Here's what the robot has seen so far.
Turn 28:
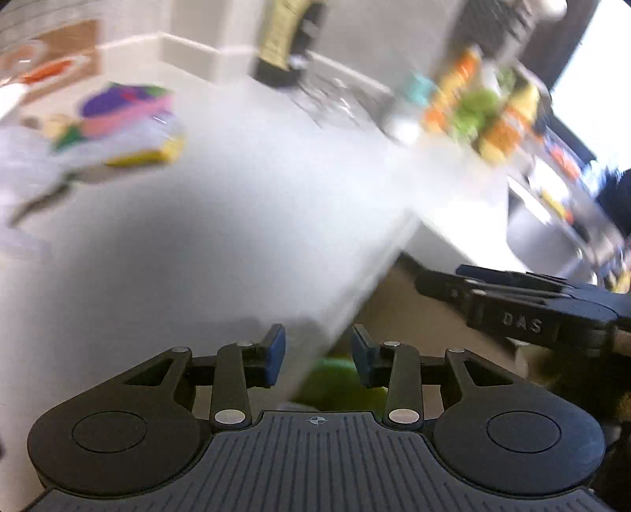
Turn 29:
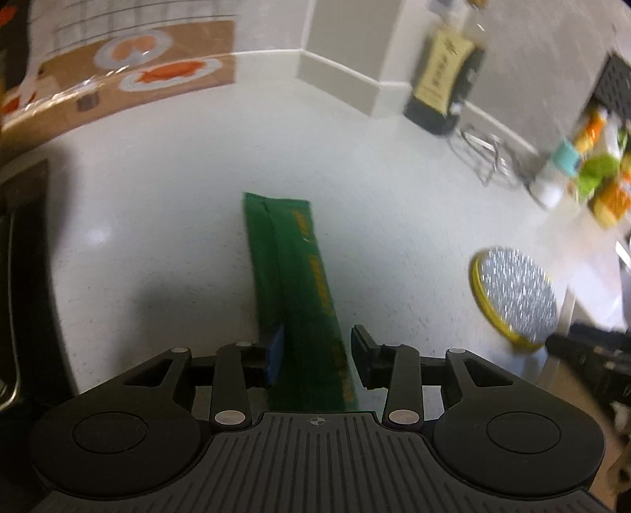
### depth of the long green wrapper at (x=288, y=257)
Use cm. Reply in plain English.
Its depth is about 21.0 cm.

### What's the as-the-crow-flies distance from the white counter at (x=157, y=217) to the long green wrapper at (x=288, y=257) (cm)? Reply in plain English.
Approximately 11.5 cm.

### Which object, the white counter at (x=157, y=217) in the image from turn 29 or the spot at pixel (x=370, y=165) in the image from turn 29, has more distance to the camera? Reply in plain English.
It would be the spot at pixel (x=370, y=165) in the image from turn 29.

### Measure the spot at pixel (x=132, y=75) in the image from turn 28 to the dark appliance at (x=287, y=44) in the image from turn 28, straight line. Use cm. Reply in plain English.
The distance is about 27.4 cm.

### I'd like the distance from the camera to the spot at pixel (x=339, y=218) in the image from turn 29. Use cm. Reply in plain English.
It's about 25.3 cm away.

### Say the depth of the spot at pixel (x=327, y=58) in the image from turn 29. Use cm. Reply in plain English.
The depth is 43.1 cm.

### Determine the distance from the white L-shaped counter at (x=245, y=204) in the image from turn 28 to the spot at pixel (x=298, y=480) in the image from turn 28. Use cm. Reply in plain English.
Around 23.3 cm.

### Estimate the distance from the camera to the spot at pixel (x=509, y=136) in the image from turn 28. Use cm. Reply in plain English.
Approximately 49.6 cm.

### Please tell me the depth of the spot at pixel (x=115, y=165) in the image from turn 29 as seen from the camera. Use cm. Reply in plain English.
24.5 cm or so.

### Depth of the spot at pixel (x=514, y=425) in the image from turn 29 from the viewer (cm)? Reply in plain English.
Roughly 4.8 cm.

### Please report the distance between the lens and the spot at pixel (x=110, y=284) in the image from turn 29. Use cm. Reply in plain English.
I'd estimate 16.9 cm.

